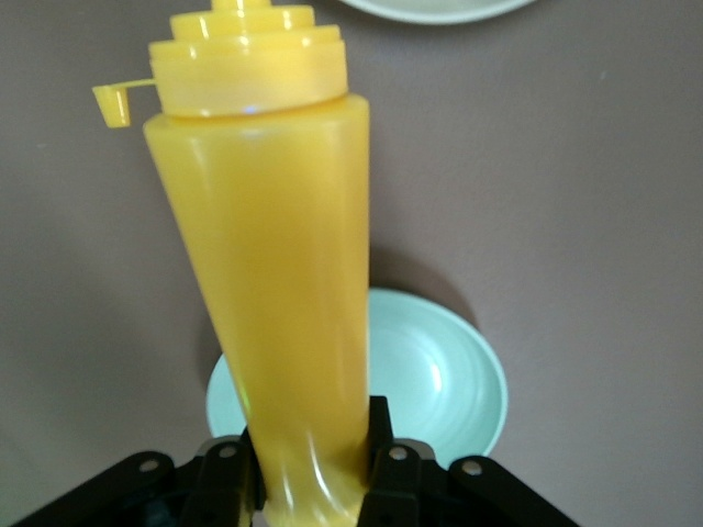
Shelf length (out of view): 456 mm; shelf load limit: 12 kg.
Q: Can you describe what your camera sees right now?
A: A yellow squeeze bottle with a stepped cap is held between the black fingers of my gripper. Behind it is a pale turquoise round dish on a plain grey surface. Part of another light-coloured round dish shows at the top edge.
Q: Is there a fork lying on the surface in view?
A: No, there is no fork in view.
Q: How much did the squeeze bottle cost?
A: Can't tell from the photo.
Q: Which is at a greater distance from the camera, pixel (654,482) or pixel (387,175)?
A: pixel (654,482)
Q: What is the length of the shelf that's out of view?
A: The shelf is 456 mm long.
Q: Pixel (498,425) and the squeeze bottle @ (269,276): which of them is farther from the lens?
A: pixel (498,425)
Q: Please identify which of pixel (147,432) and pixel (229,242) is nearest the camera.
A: pixel (229,242)
